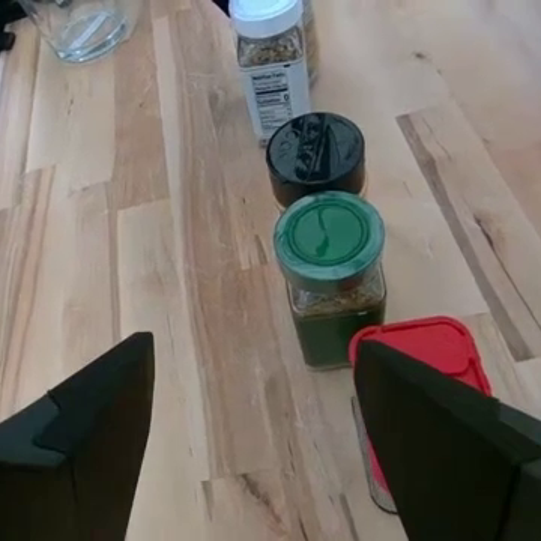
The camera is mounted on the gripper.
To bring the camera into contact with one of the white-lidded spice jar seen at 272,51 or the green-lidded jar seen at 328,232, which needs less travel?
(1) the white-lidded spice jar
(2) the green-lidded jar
2
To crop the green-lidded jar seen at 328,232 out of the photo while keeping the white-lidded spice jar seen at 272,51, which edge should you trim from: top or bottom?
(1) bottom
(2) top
1
